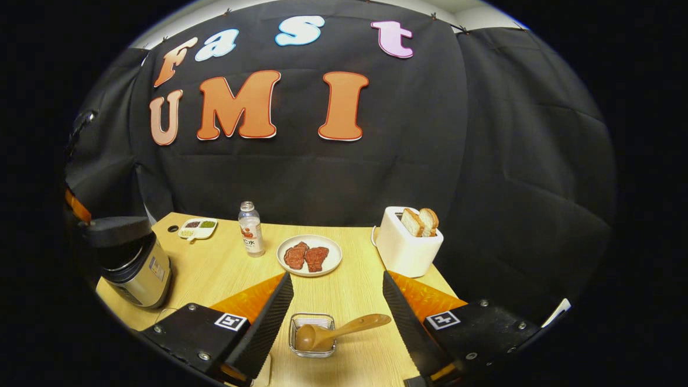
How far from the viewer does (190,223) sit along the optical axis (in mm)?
593

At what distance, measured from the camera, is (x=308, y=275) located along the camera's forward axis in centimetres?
45.9

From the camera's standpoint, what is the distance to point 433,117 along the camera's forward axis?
26.20 inches

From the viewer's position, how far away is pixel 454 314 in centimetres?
6.3

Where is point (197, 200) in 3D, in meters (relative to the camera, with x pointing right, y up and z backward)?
(-0.676, -0.039, -0.681)

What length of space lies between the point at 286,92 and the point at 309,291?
0.727 metres

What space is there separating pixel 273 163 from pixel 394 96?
55.0 centimetres

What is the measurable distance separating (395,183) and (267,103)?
616 mm

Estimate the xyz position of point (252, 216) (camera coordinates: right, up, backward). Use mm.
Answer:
(-257, -74, -482)

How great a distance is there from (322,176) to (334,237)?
265 millimetres

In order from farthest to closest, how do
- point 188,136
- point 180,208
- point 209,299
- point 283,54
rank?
point 180,208
point 188,136
point 283,54
point 209,299

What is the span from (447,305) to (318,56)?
811 mm

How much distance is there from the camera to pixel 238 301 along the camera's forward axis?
84mm

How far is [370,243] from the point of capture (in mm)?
660

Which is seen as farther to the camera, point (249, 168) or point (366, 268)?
point (249, 168)

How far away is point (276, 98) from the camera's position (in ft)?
1.881

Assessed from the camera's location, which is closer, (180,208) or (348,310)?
(348,310)

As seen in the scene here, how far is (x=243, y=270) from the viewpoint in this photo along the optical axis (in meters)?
0.448

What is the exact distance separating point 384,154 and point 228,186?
654mm

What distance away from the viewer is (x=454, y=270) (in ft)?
2.344

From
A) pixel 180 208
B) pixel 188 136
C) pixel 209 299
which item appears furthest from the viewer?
pixel 180 208

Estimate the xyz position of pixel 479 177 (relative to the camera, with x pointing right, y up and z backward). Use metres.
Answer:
(0.577, 0.076, -0.644)

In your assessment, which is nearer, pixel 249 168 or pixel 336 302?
pixel 336 302
